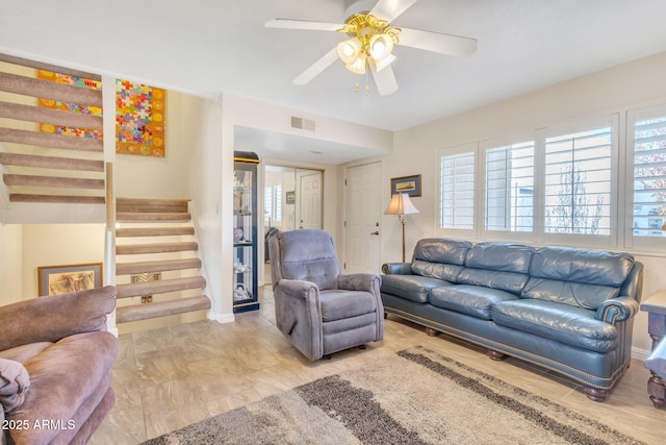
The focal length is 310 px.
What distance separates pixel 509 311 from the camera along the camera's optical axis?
235 cm

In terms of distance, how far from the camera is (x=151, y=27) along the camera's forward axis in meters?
2.13

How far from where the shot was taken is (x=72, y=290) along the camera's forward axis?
3902 millimetres

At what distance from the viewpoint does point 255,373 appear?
2262 millimetres

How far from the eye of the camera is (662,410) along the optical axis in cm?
186

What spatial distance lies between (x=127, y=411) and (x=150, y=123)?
4141 millimetres

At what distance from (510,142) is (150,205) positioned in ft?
15.5

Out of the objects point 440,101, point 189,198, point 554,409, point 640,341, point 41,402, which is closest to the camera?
point 41,402

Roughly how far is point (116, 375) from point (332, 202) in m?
4.16

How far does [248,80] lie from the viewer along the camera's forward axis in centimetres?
297

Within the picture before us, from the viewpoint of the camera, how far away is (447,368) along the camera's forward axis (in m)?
2.34

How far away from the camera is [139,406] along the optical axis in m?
1.86

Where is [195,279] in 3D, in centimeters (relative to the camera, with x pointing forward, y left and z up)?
(371, 166, -69)

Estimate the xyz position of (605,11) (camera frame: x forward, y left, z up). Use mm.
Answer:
(1922, -1694, 1308)

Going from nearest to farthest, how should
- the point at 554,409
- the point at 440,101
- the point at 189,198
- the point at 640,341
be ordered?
the point at 554,409, the point at 640,341, the point at 440,101, the point at 189,198

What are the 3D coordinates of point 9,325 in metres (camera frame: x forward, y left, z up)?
(1.60, 1.68, -0.53)

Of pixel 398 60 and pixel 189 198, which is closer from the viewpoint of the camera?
pixel 398 60

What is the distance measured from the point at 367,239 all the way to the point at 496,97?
9.02 ft

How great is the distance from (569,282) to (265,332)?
109 inches

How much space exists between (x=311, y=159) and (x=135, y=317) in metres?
3.43

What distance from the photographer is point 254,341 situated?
285 centimetres

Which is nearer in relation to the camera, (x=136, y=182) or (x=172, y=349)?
(x=172, y=349)

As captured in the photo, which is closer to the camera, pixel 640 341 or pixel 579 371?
pixel 579 371
